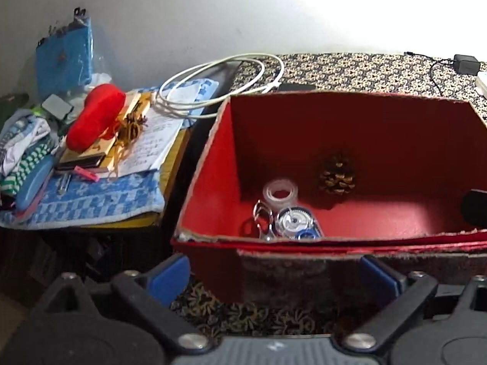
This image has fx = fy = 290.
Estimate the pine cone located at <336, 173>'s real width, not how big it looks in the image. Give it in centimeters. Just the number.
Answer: 4.1
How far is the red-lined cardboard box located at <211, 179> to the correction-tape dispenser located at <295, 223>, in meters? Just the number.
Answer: 0.111
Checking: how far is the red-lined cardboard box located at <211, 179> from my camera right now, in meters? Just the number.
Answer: 0.250
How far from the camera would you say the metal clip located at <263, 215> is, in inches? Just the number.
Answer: 13.1
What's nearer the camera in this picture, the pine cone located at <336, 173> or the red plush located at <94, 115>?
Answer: pine cone
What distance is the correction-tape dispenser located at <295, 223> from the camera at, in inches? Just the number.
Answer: 12.4
